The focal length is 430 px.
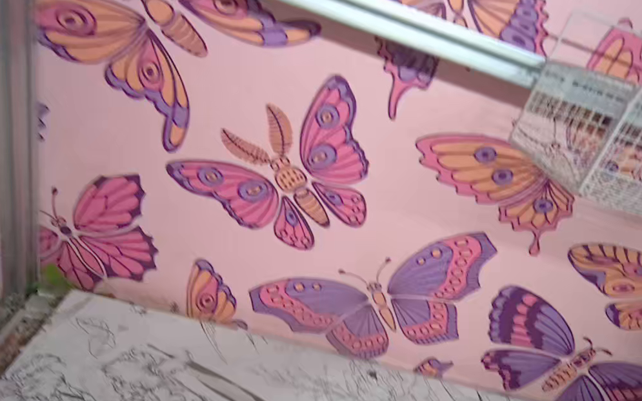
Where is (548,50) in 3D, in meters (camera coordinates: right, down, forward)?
(0.249, -0.151, 0.504)

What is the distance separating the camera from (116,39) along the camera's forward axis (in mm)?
482

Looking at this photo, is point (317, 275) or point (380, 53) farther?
point (317, 275)

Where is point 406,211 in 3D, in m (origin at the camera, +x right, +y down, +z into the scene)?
(0.109, 0.015, 0.563)

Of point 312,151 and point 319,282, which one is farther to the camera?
point 319,282

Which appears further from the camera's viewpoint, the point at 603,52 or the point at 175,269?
the point at 175,269

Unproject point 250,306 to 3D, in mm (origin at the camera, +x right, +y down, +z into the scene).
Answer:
(-101, 142, 599)

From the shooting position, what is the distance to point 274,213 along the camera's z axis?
21.88 inches

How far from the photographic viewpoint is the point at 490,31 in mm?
495

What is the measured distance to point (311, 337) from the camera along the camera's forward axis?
62.0 cm

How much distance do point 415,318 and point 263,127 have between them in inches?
12.94

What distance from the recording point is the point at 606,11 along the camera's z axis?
496 millimetres

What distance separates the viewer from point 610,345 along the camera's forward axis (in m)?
0.645

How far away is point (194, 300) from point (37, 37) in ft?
1.098

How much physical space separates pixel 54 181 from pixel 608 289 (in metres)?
0.750

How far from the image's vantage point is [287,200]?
0.551 meters

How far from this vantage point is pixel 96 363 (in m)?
0.459

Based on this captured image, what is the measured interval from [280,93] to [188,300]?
291 millimetres

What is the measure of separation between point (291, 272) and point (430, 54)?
30.0 centimetres

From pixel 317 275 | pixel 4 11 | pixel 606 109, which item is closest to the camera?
pixel 4 11

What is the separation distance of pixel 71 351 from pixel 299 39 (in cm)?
40.6

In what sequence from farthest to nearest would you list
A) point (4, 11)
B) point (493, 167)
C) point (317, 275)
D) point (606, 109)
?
point (317, 275)
point (493, 167)
point (606, 109)
point (4, 11)

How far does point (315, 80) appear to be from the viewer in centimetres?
50.4
